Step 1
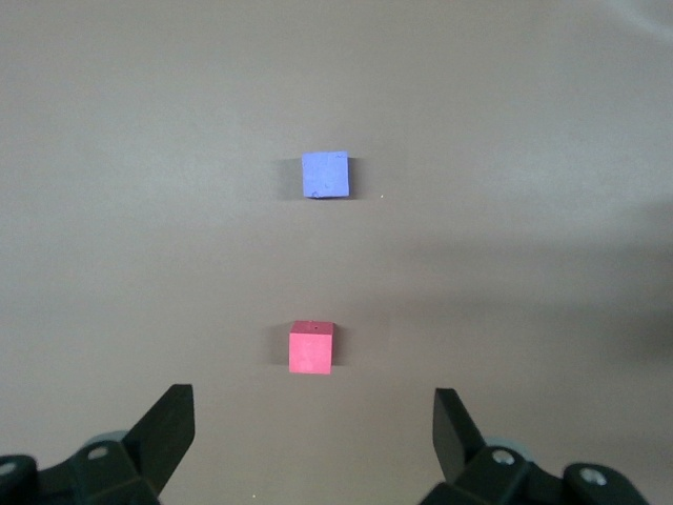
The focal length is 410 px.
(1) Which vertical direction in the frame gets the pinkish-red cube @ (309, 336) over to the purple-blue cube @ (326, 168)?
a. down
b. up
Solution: b.
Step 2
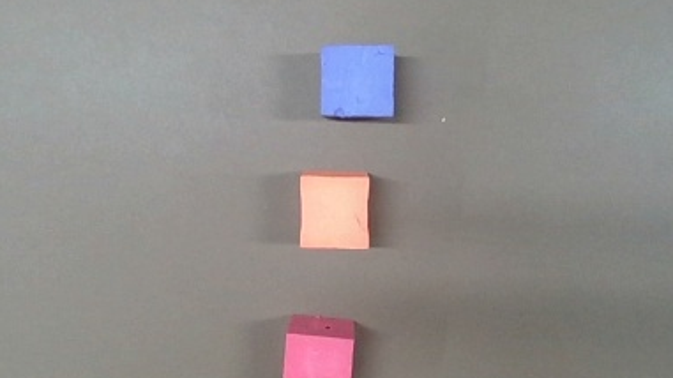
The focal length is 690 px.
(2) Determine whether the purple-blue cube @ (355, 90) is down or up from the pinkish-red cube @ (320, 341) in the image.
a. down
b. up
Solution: b.
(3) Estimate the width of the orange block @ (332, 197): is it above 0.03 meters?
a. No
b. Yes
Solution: b.
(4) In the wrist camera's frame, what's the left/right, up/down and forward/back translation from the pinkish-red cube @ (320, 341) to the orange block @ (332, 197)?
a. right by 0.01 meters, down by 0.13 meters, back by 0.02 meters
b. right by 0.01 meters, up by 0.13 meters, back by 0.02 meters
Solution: b.
